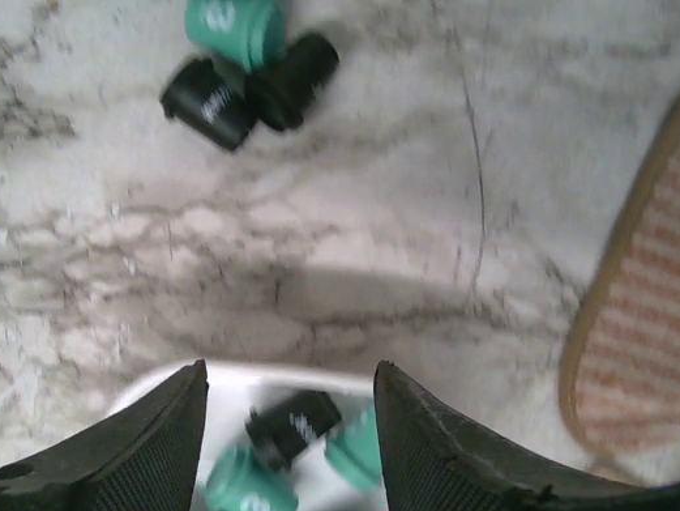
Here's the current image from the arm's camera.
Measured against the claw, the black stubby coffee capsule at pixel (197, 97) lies left.
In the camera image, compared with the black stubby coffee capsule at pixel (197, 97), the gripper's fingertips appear lower.
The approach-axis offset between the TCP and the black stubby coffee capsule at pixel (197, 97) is 15.4 cm.
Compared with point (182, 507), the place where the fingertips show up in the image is higher.
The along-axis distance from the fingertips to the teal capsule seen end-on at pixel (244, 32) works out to 17.1 cm.
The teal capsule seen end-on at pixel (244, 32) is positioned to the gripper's left.
